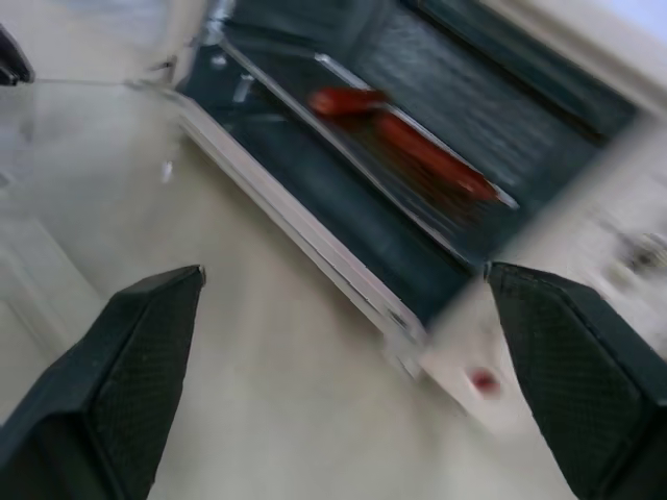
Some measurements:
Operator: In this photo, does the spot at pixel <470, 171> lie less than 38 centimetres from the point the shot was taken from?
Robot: yes
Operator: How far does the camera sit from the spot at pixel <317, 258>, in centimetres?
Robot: 25.9 centimetres
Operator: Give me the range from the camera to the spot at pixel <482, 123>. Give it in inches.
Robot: 14.7 inches
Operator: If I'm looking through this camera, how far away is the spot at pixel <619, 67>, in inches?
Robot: 6.0 inches
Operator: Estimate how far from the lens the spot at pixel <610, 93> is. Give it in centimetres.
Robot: 16.7 centimetres
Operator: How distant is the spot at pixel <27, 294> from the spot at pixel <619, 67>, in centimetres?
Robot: 28.6 centimetres
